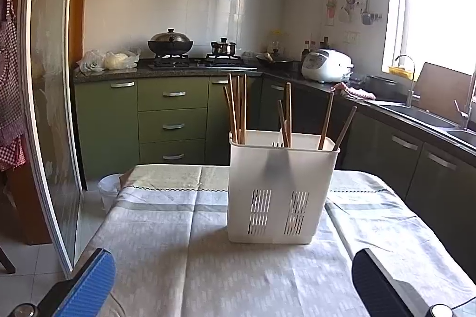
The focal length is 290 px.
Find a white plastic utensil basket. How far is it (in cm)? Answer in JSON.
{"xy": [280, 185], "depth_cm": 37.2}
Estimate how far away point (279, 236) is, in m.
0.41
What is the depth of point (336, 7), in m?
1.81
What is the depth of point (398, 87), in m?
1.44
